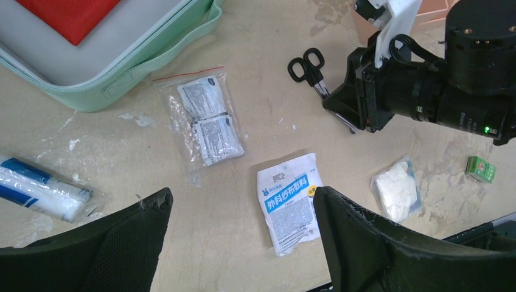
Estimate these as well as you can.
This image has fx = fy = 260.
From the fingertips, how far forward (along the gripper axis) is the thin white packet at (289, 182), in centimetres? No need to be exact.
~12 cm.
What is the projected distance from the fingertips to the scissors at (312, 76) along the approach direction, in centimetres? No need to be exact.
~25 cm.
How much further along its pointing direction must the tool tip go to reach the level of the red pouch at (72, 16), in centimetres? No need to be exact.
~19 cm.
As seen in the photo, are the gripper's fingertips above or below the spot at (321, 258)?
Above.
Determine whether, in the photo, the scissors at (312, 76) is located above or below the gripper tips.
Above.
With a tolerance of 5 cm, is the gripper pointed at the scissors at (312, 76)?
Nope.
